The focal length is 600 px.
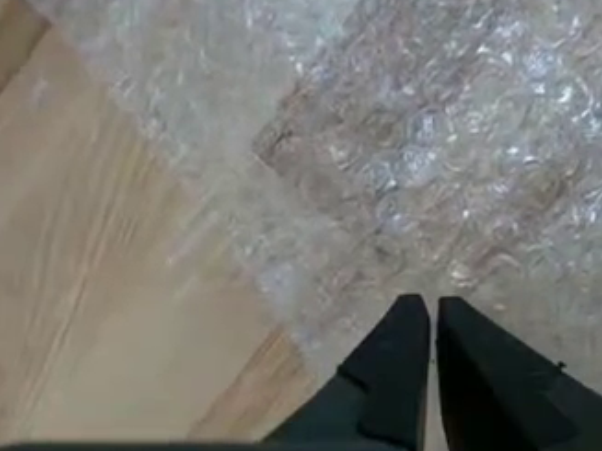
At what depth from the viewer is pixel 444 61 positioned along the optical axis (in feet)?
0.444

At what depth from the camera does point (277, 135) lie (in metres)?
0.149

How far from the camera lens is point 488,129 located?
0.130 metres

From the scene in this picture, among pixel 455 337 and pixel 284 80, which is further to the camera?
pixel 284 80

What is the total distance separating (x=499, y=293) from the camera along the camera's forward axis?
126 millimetres

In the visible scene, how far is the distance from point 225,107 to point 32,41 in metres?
0.066

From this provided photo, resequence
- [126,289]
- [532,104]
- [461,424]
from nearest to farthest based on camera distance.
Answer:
[461,424], [532,104], [126,289]

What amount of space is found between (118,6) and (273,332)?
99 mm

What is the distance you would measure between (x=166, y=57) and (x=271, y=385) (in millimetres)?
89

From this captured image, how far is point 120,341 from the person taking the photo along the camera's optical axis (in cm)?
15.9

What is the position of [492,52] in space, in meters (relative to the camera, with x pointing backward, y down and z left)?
(-0.131, -0.040, -0.044)

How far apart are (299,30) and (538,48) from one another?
2.30 inches

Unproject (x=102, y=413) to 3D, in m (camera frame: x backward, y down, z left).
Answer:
(-0.159, 0.048, 0.050)

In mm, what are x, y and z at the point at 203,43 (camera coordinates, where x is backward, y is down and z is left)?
(-159, -48, 25)

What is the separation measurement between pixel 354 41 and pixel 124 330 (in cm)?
9.3

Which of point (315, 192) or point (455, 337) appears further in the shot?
point (315, 192)

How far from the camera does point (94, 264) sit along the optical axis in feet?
0.539

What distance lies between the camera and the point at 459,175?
0.132 m

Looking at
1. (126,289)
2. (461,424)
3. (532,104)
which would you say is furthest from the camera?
(126,289)

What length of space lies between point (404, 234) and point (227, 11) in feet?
0.246

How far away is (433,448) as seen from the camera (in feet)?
0.421

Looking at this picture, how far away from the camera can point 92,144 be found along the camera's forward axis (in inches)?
6.63
